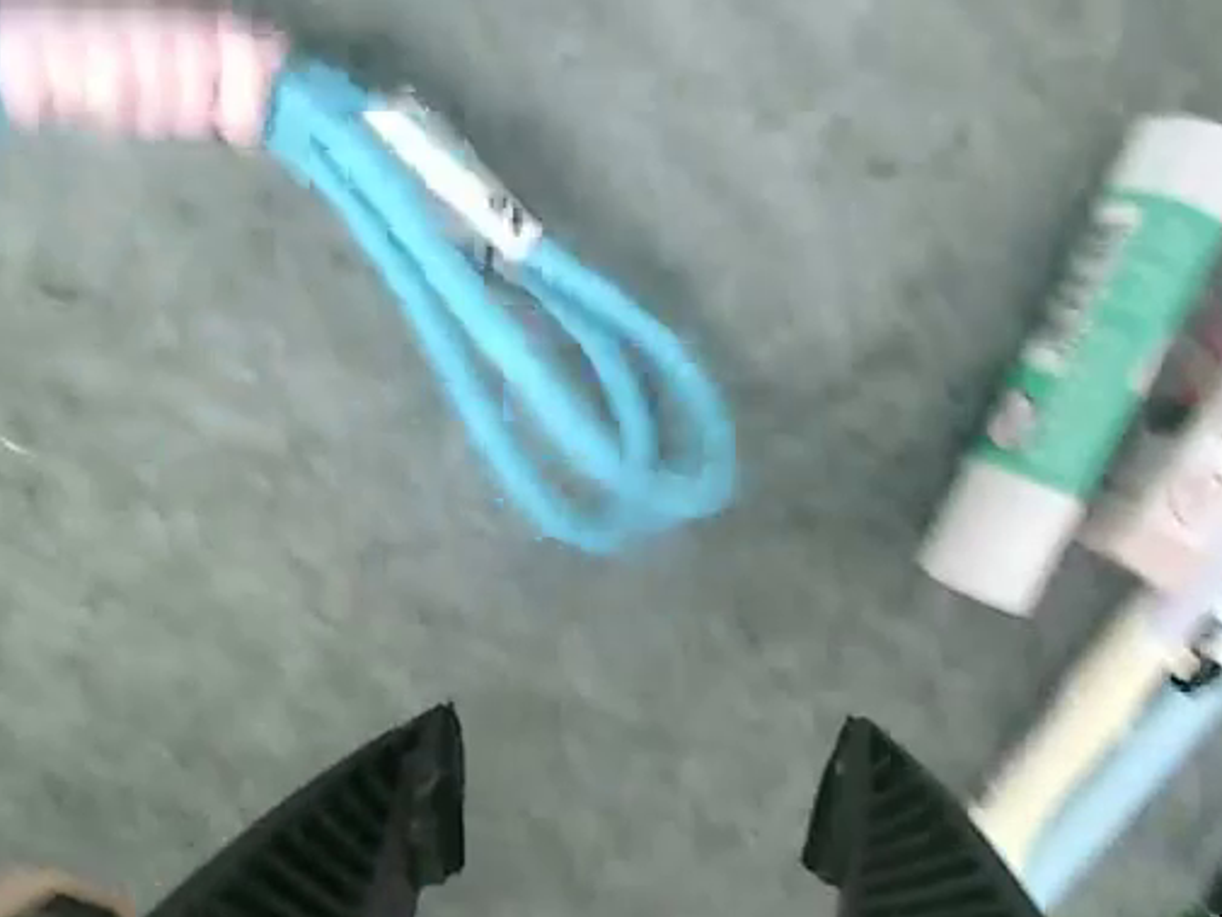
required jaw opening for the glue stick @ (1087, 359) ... 2.1 centimetres
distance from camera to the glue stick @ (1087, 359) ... 18.0 centimetres
